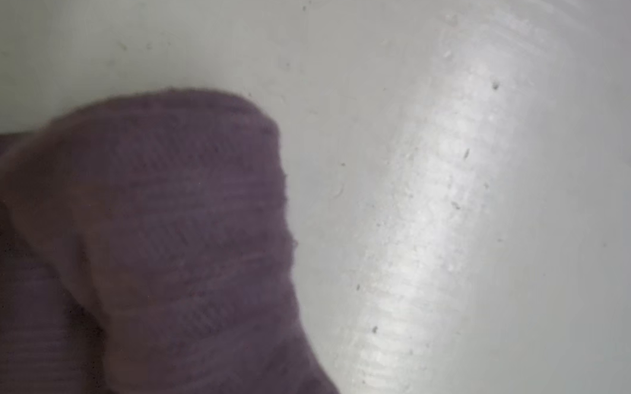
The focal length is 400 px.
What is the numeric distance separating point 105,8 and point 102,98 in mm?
19

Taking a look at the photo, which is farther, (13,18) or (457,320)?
(457,320)

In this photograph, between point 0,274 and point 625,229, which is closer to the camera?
point 0,274

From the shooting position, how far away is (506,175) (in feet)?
0.38

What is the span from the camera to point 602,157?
0.399ft

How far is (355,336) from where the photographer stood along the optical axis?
0.365 ft

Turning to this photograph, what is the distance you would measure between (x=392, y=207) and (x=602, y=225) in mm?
70

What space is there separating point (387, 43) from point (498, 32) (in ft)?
0.11

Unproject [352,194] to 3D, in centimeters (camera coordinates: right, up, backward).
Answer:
(1.0, 0.0, -10.9)

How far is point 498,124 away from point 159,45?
0.09 m

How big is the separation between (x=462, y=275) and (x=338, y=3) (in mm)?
78

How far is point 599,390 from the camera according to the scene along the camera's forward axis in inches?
4.98

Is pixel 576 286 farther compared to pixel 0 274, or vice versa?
pixel 576 286

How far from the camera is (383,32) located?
10.8 centimetres

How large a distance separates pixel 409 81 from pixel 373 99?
0.01m

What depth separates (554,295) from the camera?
0.398 feet

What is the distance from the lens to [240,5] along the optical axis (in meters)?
0.10

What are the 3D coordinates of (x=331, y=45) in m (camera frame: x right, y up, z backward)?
(0.004, 0.036, -0.106)

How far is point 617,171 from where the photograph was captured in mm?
123

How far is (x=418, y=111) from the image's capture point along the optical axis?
0.11m

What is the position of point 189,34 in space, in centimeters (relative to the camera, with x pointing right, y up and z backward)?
(-3.1, 3.6, -10.1)
